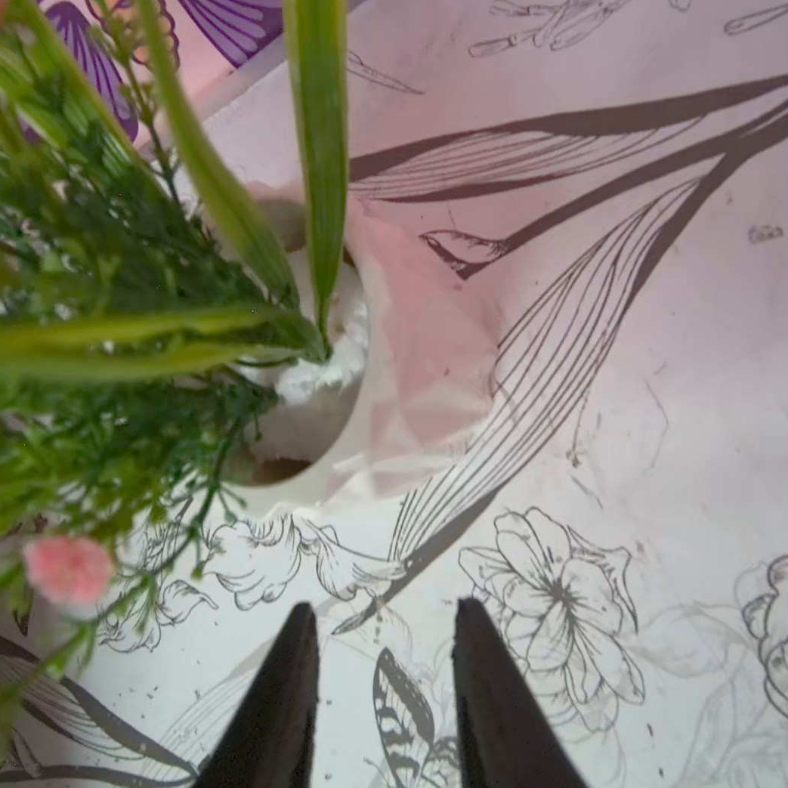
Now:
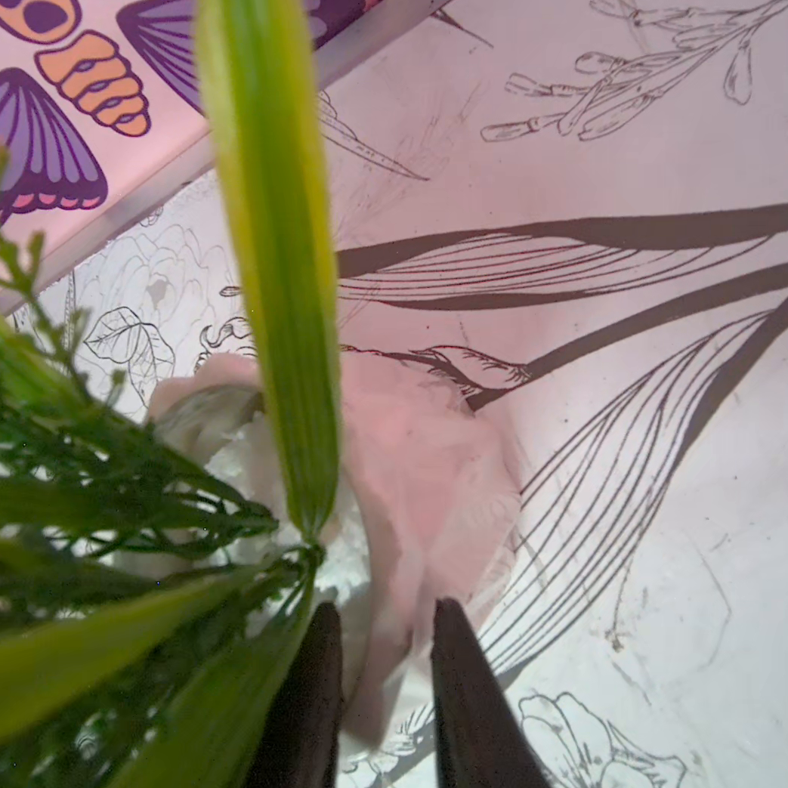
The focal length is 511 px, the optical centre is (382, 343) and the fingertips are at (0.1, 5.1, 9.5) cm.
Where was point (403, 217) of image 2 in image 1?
[401, 127]
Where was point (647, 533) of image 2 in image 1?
[602, 368]
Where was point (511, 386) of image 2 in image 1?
[491, 259]
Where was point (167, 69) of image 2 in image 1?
[197, 10]
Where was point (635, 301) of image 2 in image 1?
[594, 179]
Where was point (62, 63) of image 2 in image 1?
out of view
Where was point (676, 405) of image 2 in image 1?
[626, 260]
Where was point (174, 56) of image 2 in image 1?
out of view
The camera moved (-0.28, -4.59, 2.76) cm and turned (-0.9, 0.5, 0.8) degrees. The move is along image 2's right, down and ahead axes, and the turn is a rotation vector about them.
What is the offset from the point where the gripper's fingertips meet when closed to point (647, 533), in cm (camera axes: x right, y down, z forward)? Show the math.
Same point in image 1: (602, 368)
Lens distortion: small
With the camera's turn undone = (602, 368) rotated by (0.9, -0.5, -0.8) degrees = (597, 357)
Disparity in y = 357 - 533 = -176 px
Pixels from centre = 357 - 343 = 14 px
Depth = (focal length × move down - pixels from centre × move ahead) / disparity = (511 × (-4.59) - 14 × 2.76) / (-176) = (-2345.49 - 38.64) / (-176) = -2384.13 / (-176) = 13.5 cm
Right of the camera ≈ 7.0 cm
Down from the camera ≈ 4.7 cm
Offset = (right, down, depth) - fingertips = (7.0, 4.7, 13.5) - (0.1, 5.1, 9.5) = (6.9, -0.4, 4.0) cm
Is that point where the fingertips would close? no
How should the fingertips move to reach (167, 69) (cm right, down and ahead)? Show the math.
Same point in image 1: (197, 10)
Lens distortion: small, but non-square pixels can throw off triangulation
Depth by eye ≈ 22.2 cm
Right of the camera ≈ -9.4 cm
Down from the camera ≈ -11.1 cm
Offset = (right, down, depth) - fingertips = (-9.4, -11.1, 22.2) - (0.1, 5.1, 9.5) = (-9.5, -16.2, 12.7) cm
Is that point where the fingertips would close? no
